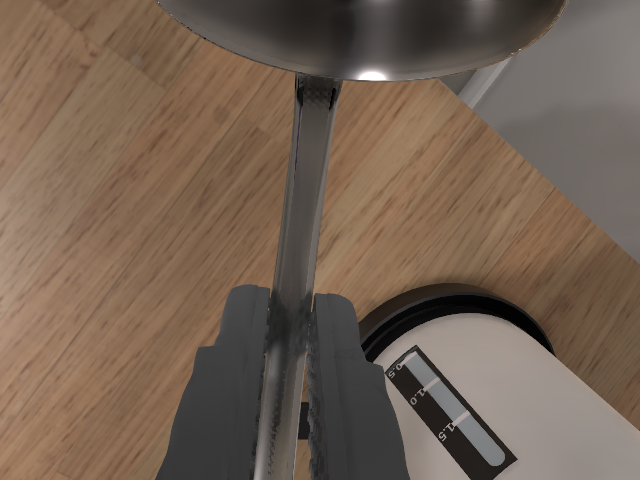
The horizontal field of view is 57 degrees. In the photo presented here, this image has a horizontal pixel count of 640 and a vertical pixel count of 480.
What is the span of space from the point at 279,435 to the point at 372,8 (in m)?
0.12

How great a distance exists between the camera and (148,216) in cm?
36.7

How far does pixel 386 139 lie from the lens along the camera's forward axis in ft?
1.28

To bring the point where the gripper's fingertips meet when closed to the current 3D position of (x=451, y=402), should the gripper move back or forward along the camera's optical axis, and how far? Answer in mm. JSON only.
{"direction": "forward", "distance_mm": 152}

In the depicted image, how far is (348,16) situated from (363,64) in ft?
0.04

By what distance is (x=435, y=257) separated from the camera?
1.370ft

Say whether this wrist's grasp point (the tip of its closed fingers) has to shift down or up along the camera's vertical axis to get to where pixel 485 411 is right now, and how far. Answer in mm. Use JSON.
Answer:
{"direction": "down", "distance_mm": 67}

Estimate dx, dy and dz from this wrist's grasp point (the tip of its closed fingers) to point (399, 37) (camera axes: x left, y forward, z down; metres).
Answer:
(-0.030, -0.010, -0.075)

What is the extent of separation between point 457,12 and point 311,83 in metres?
0.04

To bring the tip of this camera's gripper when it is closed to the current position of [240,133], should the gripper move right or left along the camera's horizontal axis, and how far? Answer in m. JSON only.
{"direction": "left", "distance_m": 0.041}

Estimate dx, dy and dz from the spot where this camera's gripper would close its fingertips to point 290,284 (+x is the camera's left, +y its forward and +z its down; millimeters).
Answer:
(-1, -5, -9)

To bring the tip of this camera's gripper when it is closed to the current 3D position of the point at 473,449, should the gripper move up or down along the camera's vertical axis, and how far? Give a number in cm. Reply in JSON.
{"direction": "down", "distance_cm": 8.1}

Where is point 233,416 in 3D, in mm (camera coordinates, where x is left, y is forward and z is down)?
(15, 103, 31)

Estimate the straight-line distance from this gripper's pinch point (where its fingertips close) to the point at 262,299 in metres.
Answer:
0.01

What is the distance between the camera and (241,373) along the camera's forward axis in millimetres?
118

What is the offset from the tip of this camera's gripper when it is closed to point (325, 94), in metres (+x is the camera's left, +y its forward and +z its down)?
(-0.010, -0.004, -0.062)

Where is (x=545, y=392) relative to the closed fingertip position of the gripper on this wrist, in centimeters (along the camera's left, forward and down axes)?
(-12.7, 14.2, 5.8)

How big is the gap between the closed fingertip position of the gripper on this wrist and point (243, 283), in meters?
0.23

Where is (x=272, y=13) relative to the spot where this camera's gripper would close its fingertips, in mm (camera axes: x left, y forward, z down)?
(4, -12, -81)

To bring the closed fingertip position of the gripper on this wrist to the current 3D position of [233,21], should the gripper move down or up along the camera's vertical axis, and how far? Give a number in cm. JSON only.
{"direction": "up", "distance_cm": 7.7}
